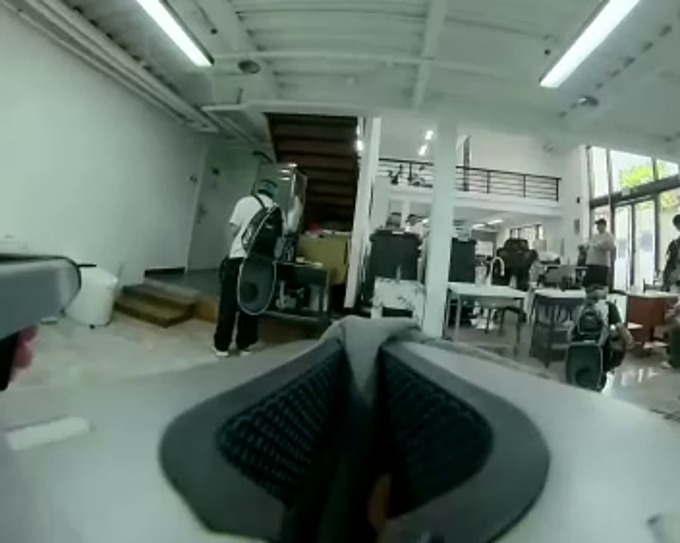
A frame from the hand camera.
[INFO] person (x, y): (232, 286)
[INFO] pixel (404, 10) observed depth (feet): 5.1
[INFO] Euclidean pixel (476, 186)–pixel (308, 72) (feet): 11.5
